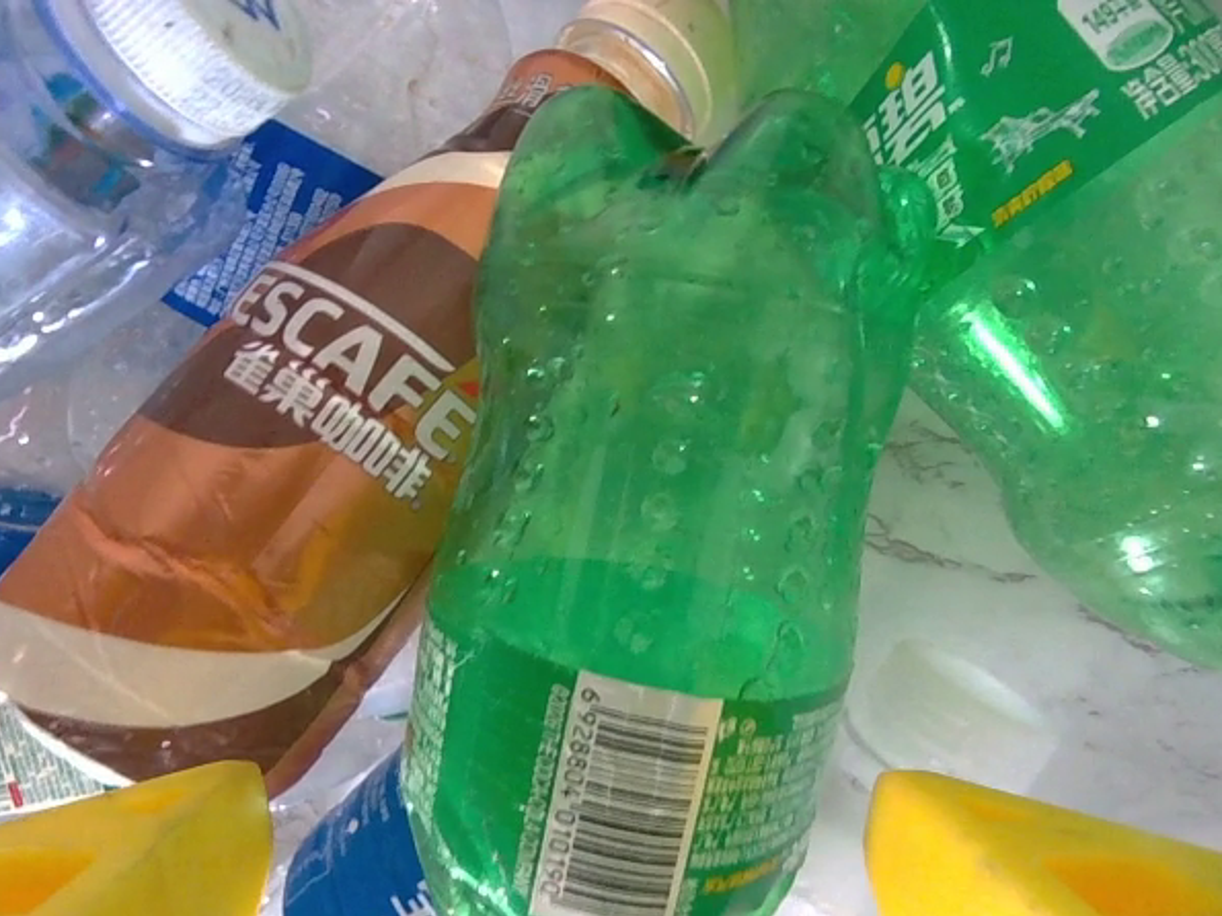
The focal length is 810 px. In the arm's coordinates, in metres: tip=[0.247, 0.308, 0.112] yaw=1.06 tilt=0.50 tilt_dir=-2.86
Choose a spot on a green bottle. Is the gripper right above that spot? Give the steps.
Green bottle: at (695, 317)
Spot straight below the gripper: (569, 811)
Gap right in the image ≈ 0.012 m
Gap up in the image ≈ 0.056 m
Image right, in the arm's axes = (cos(yaw), sin(yaw)) = (cos(1.06), sin(1.06)) = (0.489, 0.872)
Image up, in the arm's axes = (-sin(yaw), cos(yaw)) = (-0.872, 0.489)
Move = gap right × image right + gap up × image up = 0.012 × (0.489, 0.872) + 0.056 × (-0.872, 0.489) = (-0.043, 0.038) m
Target = tip + move = (0.247, 0.308) + (-0.043, 0.038) = (0.204, 0.346) m
Length of the move = √((-0.043)² + 0.038²) = 0.057 m
Lined up (within 0.02 m)? 0.057 ≥ 0.02, so no
